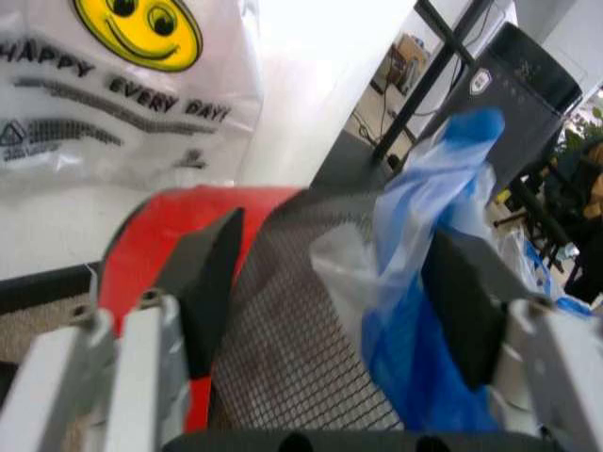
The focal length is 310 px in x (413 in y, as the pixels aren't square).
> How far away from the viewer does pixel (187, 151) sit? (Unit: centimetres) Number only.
40.2
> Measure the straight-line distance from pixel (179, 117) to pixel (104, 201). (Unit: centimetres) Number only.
15.7
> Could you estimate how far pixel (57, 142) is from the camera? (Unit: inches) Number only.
12.7
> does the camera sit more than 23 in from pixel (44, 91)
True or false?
false
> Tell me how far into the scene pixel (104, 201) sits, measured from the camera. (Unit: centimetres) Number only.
41.7
